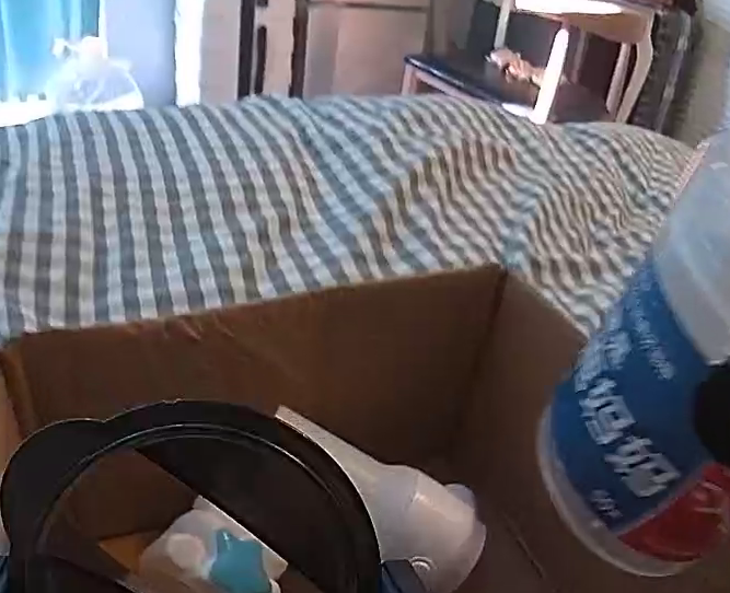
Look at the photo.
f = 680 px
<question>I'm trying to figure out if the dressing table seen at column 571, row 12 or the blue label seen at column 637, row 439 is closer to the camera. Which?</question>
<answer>The blue label</answer>
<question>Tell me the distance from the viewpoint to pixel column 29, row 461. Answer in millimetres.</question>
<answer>99 mm</answer>
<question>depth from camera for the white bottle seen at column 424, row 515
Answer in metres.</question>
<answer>0.25 m</answer>
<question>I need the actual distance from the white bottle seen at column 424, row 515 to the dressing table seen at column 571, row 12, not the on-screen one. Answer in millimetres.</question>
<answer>1456 mm</answer>
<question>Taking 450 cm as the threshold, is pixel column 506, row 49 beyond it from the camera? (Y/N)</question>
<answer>N</answer>
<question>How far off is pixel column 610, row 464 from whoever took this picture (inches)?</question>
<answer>5 in</answer>
